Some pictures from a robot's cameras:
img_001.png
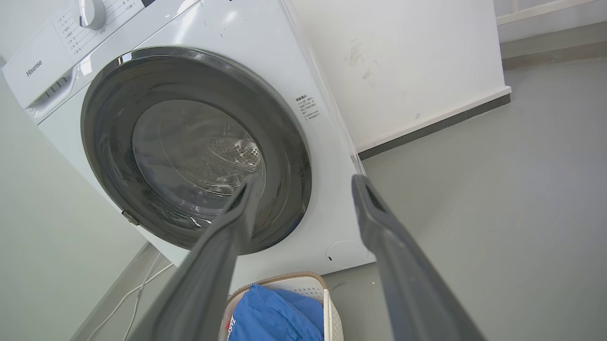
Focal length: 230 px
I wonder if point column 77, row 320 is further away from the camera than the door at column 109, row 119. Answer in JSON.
{"value": true}

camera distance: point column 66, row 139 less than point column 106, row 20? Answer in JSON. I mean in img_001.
{"value": false}

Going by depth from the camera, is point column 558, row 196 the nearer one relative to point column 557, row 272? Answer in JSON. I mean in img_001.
{"value": false}

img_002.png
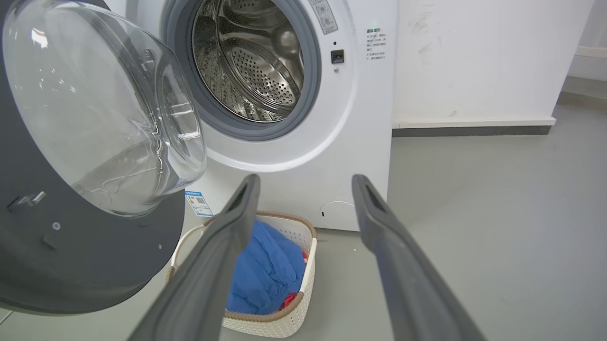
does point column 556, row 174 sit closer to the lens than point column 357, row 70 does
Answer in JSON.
{"value": false}

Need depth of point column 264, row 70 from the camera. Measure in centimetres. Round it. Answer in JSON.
{"value_cm": 85}

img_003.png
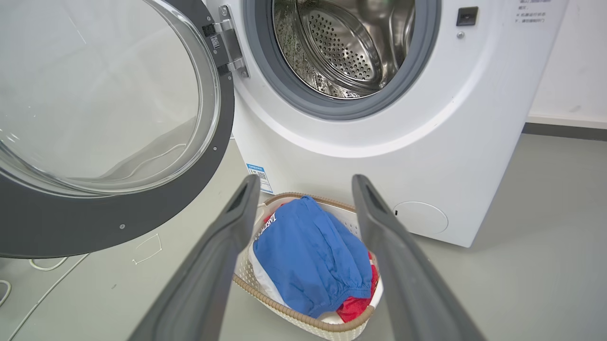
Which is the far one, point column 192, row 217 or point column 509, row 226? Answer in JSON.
{"value": "point column 192, row 217"}

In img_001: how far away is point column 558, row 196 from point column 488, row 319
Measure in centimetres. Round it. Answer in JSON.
{"value_cm": 39}

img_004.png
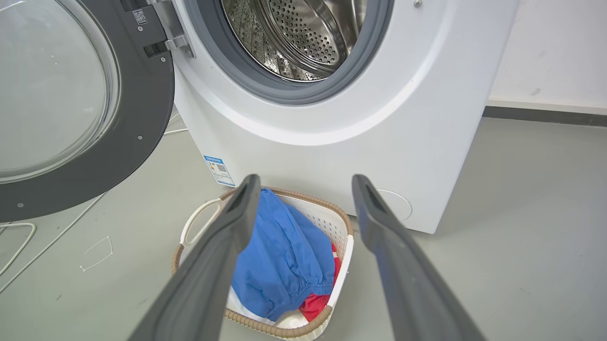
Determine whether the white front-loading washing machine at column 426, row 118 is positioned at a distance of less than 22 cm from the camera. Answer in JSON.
{"value": false}

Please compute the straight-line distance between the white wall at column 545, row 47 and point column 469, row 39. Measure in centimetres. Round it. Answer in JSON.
{"value_cm": 70}

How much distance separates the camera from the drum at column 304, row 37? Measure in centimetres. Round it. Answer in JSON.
{"value_cm": 73}

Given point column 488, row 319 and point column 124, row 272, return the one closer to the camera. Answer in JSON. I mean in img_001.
{"value": "point column 488, row 319"}

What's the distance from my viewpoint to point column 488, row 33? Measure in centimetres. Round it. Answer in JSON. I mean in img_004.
{"value_cm": 25}

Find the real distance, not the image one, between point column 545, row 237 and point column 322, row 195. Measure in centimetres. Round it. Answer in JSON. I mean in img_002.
{"value_cm": 59}

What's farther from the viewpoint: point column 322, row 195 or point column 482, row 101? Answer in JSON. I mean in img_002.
{"value": "point column 482, row 101"}

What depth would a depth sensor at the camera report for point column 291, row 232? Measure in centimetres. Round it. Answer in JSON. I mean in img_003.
{"value_cm": 51}

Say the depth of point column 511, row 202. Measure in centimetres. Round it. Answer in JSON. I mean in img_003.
{"value_cm": 62}

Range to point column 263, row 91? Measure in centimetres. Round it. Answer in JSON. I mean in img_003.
{"value_cm": 54}

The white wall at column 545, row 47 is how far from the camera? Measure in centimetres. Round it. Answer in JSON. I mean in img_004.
{"value_cm": 66}

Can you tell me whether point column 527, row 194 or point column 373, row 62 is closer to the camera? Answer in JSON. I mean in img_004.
{"value": "point column 373, row 62"}

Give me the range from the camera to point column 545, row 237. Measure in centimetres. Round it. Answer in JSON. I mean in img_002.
{"value_cm": 57}

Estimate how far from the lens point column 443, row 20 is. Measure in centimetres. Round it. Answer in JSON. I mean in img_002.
{"value_cm": 80}

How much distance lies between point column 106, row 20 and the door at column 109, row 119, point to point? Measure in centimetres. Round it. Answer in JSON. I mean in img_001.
{"value_cm": 17}

